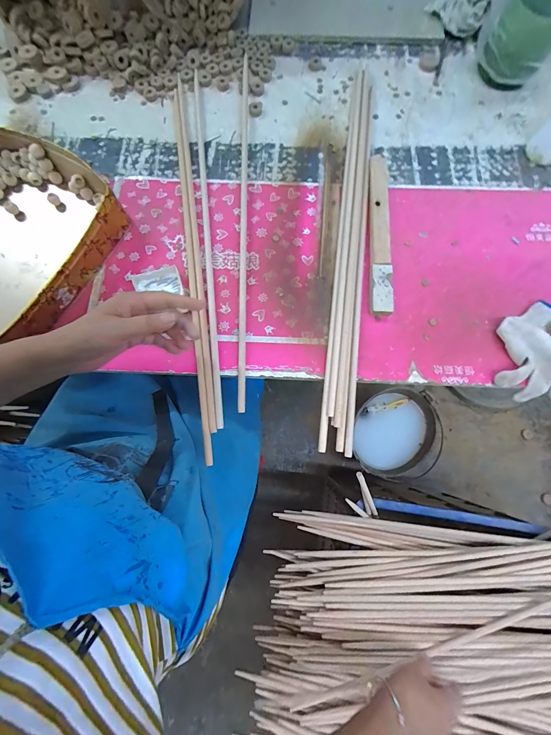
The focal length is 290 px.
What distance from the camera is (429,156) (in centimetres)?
51.6

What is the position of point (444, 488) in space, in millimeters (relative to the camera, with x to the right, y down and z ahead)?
(567, 405, 960)

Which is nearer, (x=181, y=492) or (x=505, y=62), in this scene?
(x=181, y=492)

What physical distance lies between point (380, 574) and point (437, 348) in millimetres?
436

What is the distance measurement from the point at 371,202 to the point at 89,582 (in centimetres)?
58.2

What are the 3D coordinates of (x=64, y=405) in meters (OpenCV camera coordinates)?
(-0.368, 0.067, 0.498)

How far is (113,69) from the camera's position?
0.565m

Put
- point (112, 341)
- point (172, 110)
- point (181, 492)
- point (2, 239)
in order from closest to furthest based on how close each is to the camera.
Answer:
point (112, 341), point (181, 492), point (2, 239), point (172, 110)

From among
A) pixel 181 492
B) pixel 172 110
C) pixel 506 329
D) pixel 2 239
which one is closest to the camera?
pixel 181 492

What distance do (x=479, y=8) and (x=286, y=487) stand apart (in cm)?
122.8

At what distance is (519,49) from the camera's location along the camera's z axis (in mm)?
484

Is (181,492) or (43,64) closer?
(181,492)

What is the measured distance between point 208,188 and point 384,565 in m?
0.775

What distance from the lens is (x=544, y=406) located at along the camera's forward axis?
104.2 cm

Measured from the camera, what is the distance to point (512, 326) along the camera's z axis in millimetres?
425

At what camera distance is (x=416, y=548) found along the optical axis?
57.1 centimetres

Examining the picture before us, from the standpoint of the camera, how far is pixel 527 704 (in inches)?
18.90

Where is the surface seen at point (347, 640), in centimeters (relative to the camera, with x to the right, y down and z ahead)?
(12.4, 47.2, 49.5)

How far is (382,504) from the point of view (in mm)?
618

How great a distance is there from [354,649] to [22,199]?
963 mm

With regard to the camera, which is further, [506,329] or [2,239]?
[2,239]

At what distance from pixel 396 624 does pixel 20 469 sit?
0.621m

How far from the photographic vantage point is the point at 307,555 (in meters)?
0.571
